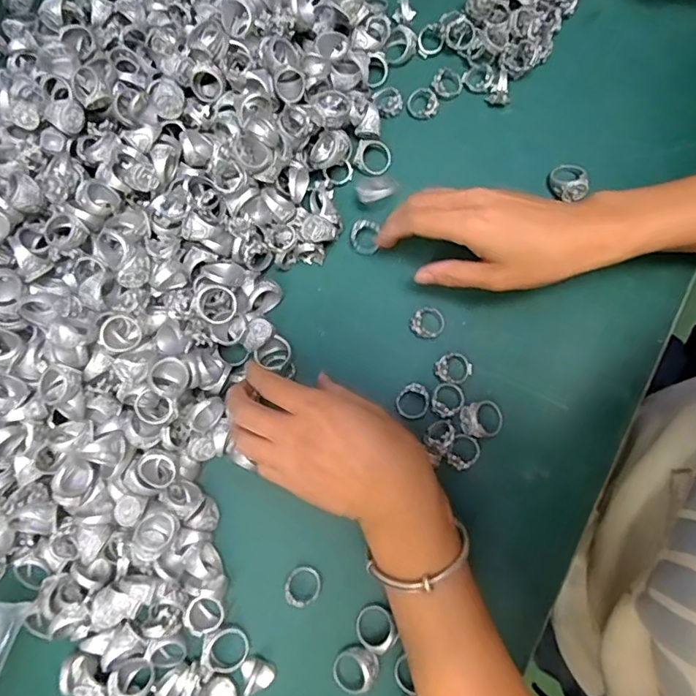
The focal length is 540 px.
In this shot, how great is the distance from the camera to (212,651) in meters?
0.370

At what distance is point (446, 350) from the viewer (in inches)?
15.19

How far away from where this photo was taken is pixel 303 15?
39.4 cm

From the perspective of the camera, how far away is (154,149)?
365 mm

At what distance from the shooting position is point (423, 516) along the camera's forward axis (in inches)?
11.85

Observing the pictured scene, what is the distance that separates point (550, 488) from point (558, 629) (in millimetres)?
143

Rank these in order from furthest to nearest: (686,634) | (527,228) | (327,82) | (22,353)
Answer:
(327,82) → (22,353) → (527,228) → (686,634)

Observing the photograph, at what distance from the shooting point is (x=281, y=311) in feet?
1.325

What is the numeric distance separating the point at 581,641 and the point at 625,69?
0.449 metres

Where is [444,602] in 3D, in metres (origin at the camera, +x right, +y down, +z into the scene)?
(0.052, 0.135, 0.293)

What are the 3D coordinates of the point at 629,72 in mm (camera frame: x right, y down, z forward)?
(227, -222, 416)

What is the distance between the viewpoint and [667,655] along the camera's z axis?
218 millimetres

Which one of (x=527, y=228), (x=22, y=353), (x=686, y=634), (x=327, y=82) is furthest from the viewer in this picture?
(x=327, y=82)

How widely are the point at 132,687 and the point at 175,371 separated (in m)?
0.207

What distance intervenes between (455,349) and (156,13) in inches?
13.69

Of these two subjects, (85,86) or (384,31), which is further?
(384,31)

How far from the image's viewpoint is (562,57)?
1.360 ft

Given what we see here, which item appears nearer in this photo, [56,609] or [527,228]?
[527,228]

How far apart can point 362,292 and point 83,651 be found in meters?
0.303

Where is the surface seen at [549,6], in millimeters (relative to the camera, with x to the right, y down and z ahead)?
(161, -273, 412)

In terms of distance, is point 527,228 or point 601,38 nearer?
point 527,228

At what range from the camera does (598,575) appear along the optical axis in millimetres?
363

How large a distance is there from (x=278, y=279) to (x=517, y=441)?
0.209 metres
